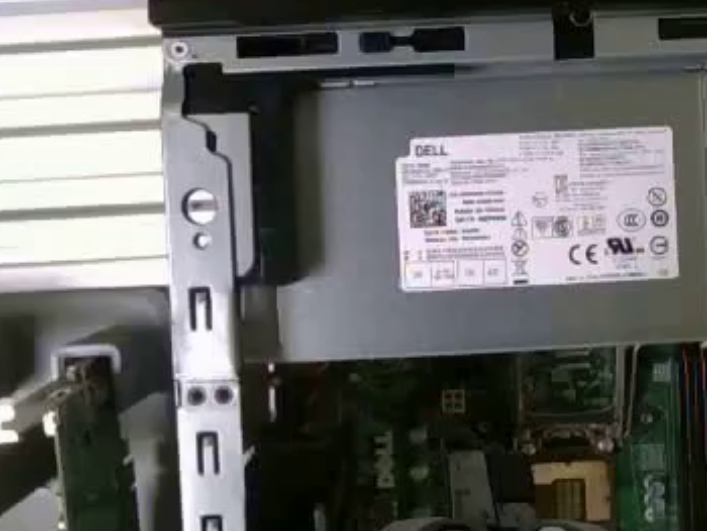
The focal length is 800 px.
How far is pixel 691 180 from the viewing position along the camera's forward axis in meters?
0.216

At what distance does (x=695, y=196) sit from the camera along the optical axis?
0.216 m

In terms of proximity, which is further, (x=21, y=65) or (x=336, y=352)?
(x=21, y=65)

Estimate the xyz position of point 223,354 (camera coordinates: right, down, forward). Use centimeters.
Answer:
(-3.4, 2.3, 21.3)

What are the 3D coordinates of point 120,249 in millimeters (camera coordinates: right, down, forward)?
(-110, -8, 390)

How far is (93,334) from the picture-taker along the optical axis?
1.241ft

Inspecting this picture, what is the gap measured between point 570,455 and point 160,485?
195 millimetres

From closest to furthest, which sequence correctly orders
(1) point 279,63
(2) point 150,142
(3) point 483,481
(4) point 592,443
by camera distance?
(3) point 483,481, (1) point 279,63, (4) point 592,443, (2) point 150,142

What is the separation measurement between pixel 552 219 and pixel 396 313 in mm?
51

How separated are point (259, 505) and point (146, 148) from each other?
0.213 metres

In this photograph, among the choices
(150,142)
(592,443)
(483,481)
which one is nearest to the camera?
(483,481)

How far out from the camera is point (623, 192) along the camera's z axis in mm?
217

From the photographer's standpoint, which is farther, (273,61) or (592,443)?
(592,443)

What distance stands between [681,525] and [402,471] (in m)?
0.131

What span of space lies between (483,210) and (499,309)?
28mm

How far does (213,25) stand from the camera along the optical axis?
21.3cm

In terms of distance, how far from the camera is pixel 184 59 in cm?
21.5

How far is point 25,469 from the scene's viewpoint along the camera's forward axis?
1.227ft

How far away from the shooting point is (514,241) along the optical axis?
220 millimetres

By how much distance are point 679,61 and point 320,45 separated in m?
0.098

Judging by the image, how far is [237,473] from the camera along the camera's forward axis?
214mm

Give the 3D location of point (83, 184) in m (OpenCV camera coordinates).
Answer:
(-0.127, -0.039, 0.390)

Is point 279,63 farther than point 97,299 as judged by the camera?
No
